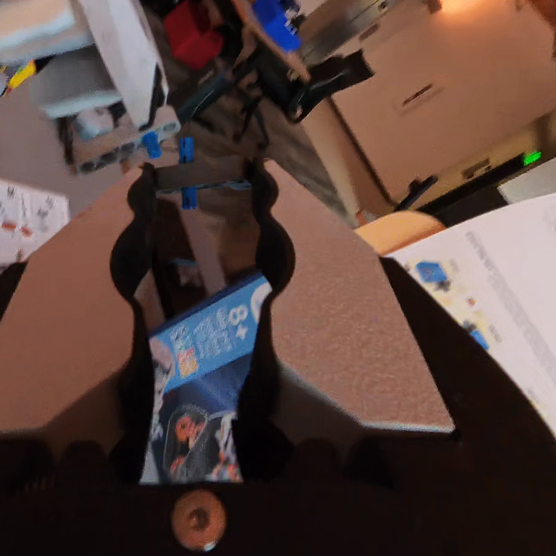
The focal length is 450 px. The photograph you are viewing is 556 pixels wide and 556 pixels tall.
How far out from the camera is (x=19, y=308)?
0.254 ft

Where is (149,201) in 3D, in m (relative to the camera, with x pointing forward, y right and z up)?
(0.120, -0.036, 0.022)

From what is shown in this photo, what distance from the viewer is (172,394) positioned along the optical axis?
0.482m

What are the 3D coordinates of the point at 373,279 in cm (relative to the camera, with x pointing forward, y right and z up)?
(9.4, 1.7, 0.1)

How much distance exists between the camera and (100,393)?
0.068 meters

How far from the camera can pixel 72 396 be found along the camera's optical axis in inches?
2.64

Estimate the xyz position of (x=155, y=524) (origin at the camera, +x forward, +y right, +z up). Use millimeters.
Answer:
(53, -14, -26)

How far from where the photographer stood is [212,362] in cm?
46.0

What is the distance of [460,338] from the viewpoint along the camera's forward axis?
8.5 centimetres

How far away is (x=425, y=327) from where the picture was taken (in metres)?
0.086

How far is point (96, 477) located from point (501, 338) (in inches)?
19.76

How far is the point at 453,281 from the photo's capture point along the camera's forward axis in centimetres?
51.6

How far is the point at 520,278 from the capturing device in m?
0.512
